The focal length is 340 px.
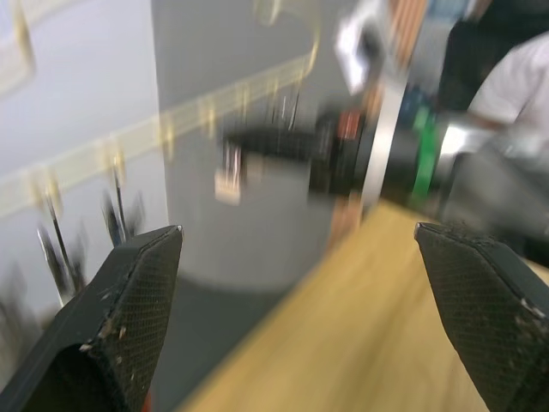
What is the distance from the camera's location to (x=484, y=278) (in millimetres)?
71

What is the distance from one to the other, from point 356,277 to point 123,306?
424mm

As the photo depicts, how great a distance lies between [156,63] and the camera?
912 millimetres

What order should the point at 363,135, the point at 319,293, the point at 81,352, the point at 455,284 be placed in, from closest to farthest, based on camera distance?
the point at 81,352 → the point at 455,284 → the point at 363,135 → the point at 319,293

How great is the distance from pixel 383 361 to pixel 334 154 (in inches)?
10.52

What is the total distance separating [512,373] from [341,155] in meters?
0.13

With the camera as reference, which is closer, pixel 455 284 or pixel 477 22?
pixel 455 284

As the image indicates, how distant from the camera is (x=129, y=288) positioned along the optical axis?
0.218 feet

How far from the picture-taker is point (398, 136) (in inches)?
6.69

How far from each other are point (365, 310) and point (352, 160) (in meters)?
0.28

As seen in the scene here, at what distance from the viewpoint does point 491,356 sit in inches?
2.73

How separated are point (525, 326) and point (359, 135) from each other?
13.1 centimetres

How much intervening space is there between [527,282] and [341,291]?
0.38 meters

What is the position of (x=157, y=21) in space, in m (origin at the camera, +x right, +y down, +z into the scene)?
(-0.286, -0.467, 0.856)

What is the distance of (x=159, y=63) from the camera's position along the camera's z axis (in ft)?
2.98

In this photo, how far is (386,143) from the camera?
6.74 inches

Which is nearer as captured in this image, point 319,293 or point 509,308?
point 509,308

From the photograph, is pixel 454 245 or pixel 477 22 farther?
pixel 477 22

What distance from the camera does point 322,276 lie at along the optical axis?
451mm

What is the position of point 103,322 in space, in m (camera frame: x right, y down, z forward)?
(-0.029, 0.021, 0.059)

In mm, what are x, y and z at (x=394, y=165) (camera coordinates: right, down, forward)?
(65, -20, 174)

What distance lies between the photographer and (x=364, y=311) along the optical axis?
1.328 ft

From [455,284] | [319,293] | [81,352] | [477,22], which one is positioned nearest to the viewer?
[81,352]
